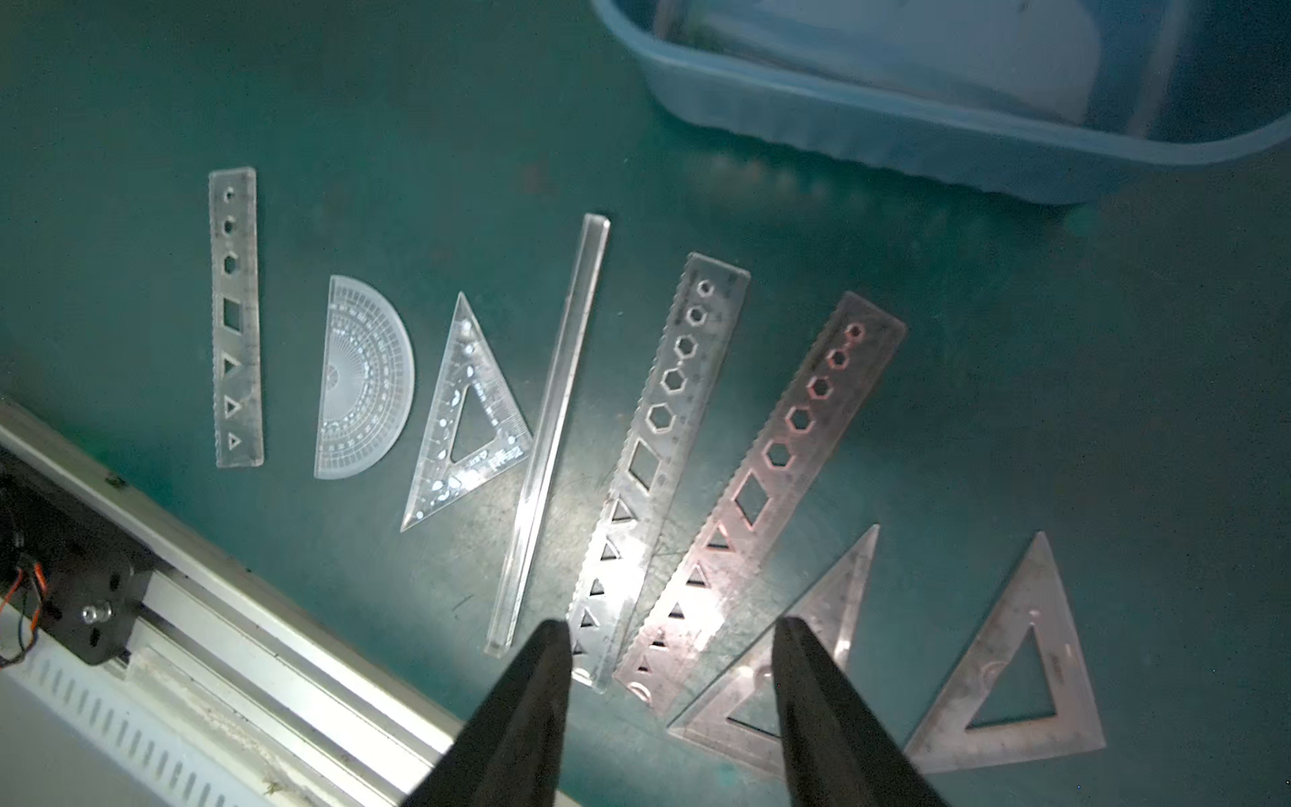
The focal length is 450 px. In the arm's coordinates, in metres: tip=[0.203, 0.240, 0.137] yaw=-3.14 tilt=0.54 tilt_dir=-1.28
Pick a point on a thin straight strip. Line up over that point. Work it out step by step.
Thin straight strip: pixel (552, 434)
Spot straight below the gripper: (706, 521)
Gap right in the picture ≈ -0.080 m
Gap up in the picture ≈ 0.040 m
Picture right, in the arm's axes = (cos(yaw), sin(yaw)) = (cos(-3.14), sin(-3.14)) = (-1.000, -0.002)
Picture up, in the arm's axes = (-sin(yaw), cos(yaw)) = (0.002, -1.000)
Move = gap right × picture right + gap up × picture up = -0.080 × (-1.000, -0.002) + 0.040 × (0.002, -1.000) = (0.080, -0.040) m
Goal = tip + move = (0.203, 0.240) + (0.080, -0.040) = (0.283, 0.200) m
Length of the move = √(0.080² + (-0.040)²) = 0.089 m
Already lined up (within 0.02 m)? 0.089 ≥ 0.02, so no
